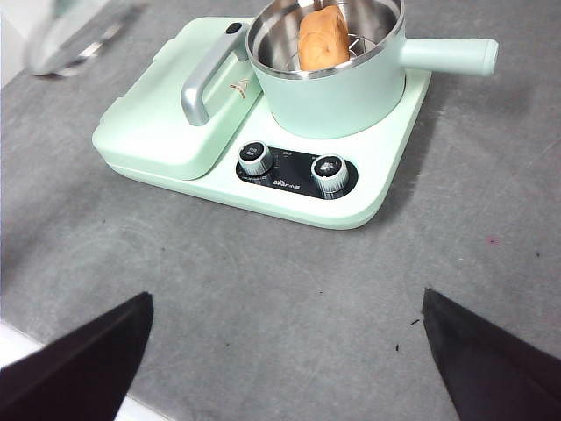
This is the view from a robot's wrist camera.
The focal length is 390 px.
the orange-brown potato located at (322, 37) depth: 0.382 metres.
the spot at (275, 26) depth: 0.415 metres.
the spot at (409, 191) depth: 0.418 metres.
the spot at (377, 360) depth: 0.332 metres.
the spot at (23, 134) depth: 0.685 metres.
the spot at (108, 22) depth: 0.861 metres.
